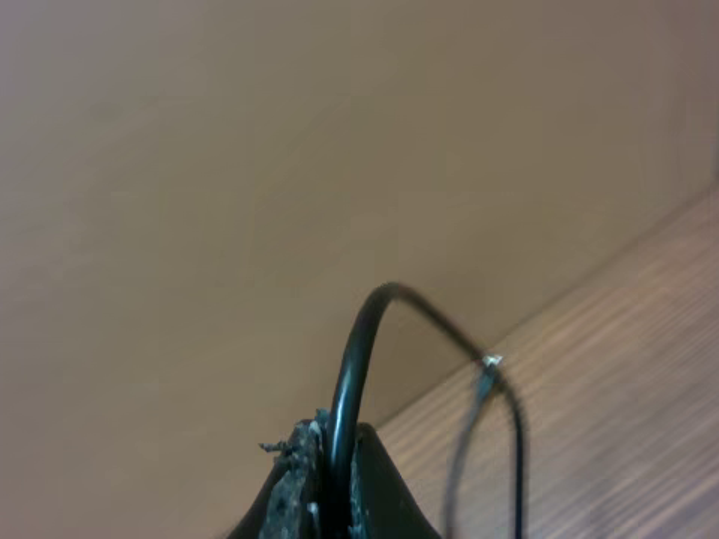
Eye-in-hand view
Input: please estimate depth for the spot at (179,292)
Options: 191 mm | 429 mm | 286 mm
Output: 286 mm
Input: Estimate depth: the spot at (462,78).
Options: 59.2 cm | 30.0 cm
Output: 30.0 cm
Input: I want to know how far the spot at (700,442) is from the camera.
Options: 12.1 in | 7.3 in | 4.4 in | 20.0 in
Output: 12.1 in
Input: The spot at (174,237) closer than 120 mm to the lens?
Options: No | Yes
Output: No
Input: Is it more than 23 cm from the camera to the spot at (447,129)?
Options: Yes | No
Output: Yes
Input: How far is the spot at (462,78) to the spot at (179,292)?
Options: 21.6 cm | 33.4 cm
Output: 21.6 cm
